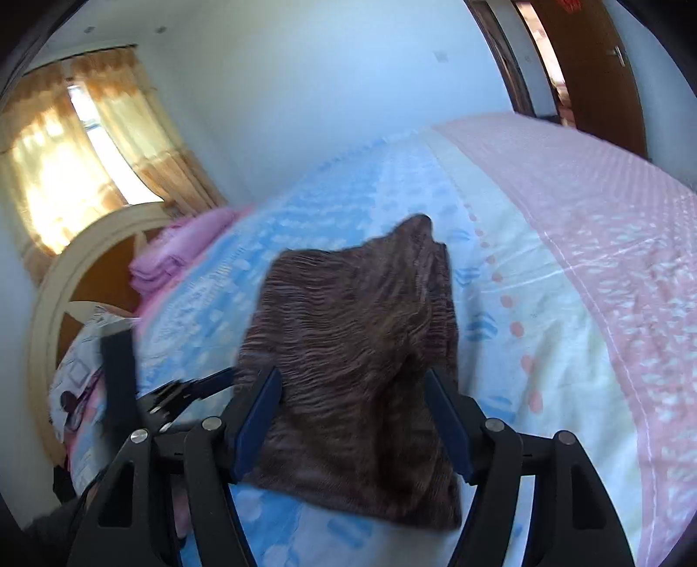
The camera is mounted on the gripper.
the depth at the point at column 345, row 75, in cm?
152.0 cm

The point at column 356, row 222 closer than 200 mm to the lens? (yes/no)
No

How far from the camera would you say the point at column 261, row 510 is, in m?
0.147 m

